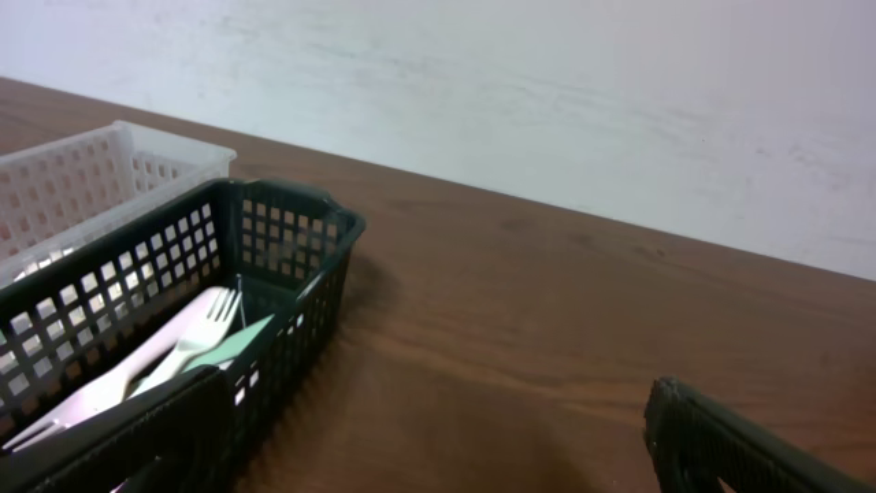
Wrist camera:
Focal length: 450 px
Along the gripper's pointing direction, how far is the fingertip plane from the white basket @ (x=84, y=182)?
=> 27.1 cm from the fingertips.
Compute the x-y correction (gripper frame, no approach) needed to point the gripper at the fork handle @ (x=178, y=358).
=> The in-plane displacement from the gripper axis to the fork handle @ (x=178, y=358) amounts to 16.2 cm to the left and 10.9 cm down.
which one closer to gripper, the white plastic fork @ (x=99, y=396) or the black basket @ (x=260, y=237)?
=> Looks like the white plastic fork.
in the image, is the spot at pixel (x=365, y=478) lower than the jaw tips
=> Yes.
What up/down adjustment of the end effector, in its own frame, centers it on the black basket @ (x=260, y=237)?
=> The up/down move of the end effector in its own frame that lines it up with the black basket @ (x=260, y=237) is 7.2 cm down.
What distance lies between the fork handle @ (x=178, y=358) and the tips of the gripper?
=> The fork handle @ (x=178, y=358) is 24.6 cm away.
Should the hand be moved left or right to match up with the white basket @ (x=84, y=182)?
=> Confirmed: left.
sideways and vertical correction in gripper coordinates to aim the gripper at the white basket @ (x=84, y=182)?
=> The sideways and vertical offset from the gripper's axis to the white basket @ (x=84, y=182) is 28.6 cm to the left and 3.1 cm down.
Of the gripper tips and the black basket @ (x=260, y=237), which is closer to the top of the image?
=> The black basket @ (x=260, y=237) is closer to the top edge than the gripper tips.
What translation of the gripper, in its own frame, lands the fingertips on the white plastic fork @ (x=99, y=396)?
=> Shift 19.1 cm to the left, 11.1 cm down and 11.8 cm forward.
